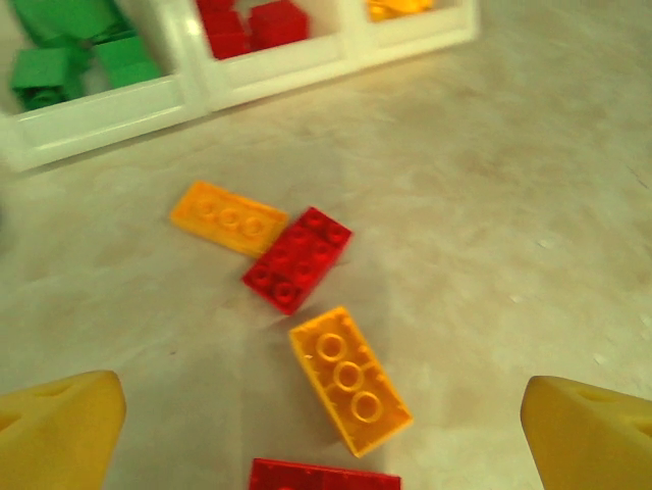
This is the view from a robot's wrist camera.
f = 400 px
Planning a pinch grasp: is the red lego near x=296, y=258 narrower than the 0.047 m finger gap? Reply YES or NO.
YES

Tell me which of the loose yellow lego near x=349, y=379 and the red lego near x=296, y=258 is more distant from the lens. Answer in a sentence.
Of the loose yellow lego near x=349, y=379 and the red lego near x=296, y=258, the more remote from the camera is the red lego.

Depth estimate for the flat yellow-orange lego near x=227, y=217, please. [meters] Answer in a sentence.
By my estimate, the flat yellow-orange lego near x=227, y=217 is 0.243 m from the camera.

